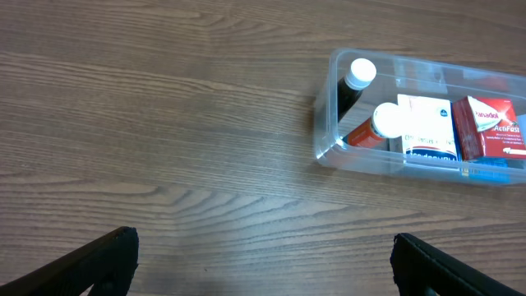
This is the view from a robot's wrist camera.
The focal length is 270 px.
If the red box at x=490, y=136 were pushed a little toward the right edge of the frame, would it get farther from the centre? yes
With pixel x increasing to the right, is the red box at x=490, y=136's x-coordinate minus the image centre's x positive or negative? positive
